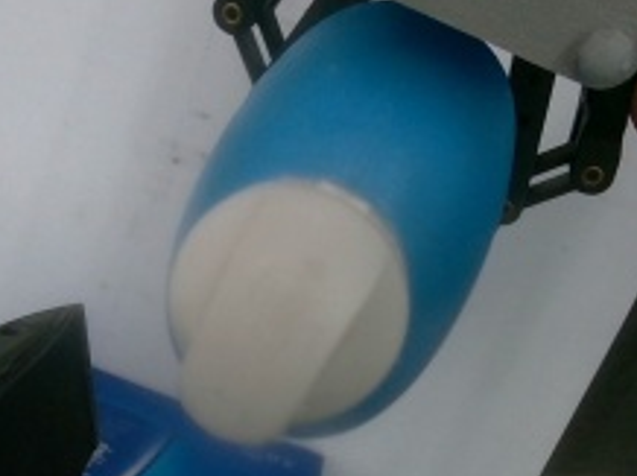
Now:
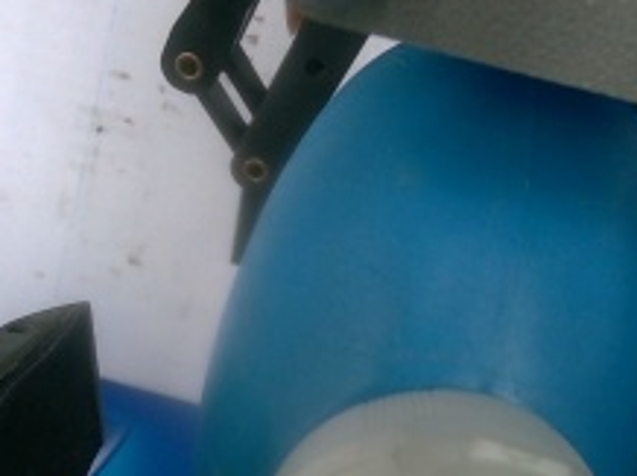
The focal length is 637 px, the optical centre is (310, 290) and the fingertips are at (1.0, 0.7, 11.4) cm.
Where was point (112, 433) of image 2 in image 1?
[157, 436]
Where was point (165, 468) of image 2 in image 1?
[205, 472]
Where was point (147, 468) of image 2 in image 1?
[189, 470]
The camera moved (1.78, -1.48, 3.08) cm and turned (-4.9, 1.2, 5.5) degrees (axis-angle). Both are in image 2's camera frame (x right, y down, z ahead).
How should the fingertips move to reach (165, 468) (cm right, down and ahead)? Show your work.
Same point in image 1: (205, 472)
Lens distortion: small
Without the rotation = (205, 472) rotated by (4.9, -1.2, -5.5) degrees = (209, 425)
Shift in x = 209 - 165 = 44 px
Pixels from centre = 209 - 310 = -101 px
Depth = (focal length * move right - pixels from centre * move ahead) / shift = (637 * 1.78 - (-101) * 3.08) / 44 = (1133.86 - (-311.08)) / 44 = 1444.94 / 44 = 32.8 cm
Right of the camera = (x - centre x) * depth / focal length = (165 - 310) * 32.8 / 637 = -7.5 cm
Down from the camera = (y - centre y) * depth / focal length = (468 - 290) * 32.8 / 637 = 9.2 cm
From the fingertips = (right, down, depth) - fingertips = (-7.5, 9.2, 32.8) - (1.0, 0.7, 11.4) = (-8.5, 8.5, 21.4) cm
Between the fingers? no
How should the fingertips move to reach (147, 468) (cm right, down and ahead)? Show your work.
Same point in image 1: (189, 470)
Lens distortion: small
Without the rotation = (189, 470) rotated by (4.9, -1.2, -5.5) degrees = (193, 424)
Shift in x = 193 - 147 = 46 px
Pixels from centre = 193 - 310 = -117 px
Depth = (focal length * move right - pixels from centre * move ahead) / shift = (637 * 1.78 - (-117) * 3.08) / 46 = (1133.86 - (-360.36)) / 46 = 1494.22 / 46 = 32.5 cm
Right of the camera = (x - centre x) * depth / focal length = (147 - 310) * 32.5 / 637 = -8.3 cm
Down from the camera = (y - centre y) * depth / focal length = (468 - 290) * 32.5 / 637 = 9.1 cm
From the fingertips = (right, down, depth) - fingertips = (-8.3, 9.1, 32.5) - (1.0, 0.7, 11.4) = (-9.3, 8.4, 21.1) cm
Between the fingers? no
